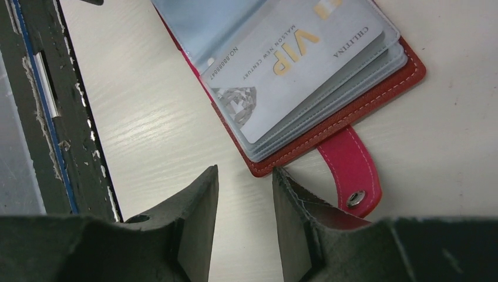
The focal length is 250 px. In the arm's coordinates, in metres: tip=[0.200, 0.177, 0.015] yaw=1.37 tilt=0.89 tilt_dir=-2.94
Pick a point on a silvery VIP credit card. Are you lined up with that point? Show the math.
Silvery VIP credit card: at (305, 36)
Going straight down, the gripper lands at: (251, 167)
Error right in the image ≈ 0.034 m
Error up in the image ≈ 0.071 m
Image right, in the arm's axes = (cos(yaw), sin(yaw)) = (cos(1.37), sin(1.37)) = (0.199, 0.980)
Image up, in the arm's axes = (-sin(yaw), cos(yaw)) = (-0.980, 0.199)
Move = error right × image right + error up × image up = 0.034 × (0.199, 0.980) + 0.071 × (-0.980, 0.199) = (-0.063, 0.047) m
Target = tip + move = (0.200, 0.177) + (-0.063, 0.047) = (0.137, 0.224) m
Length of the move = √((-0.063)² + 0.047²) = 0.079 m
Lined up (within 0.02 m)? 0.079 ≥ 0.02, so no
